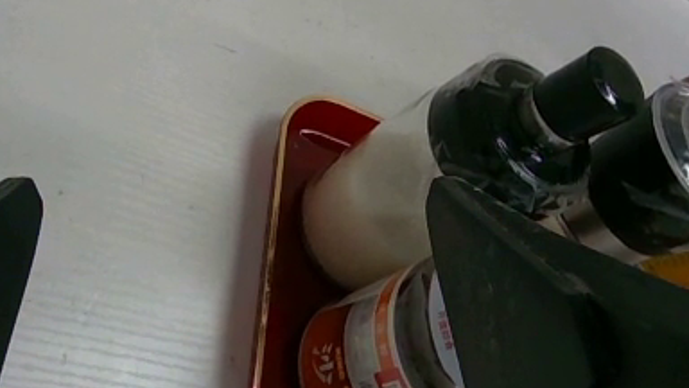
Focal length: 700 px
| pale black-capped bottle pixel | (383, 193) |
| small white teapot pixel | not in view |
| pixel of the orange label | (383, 365) |
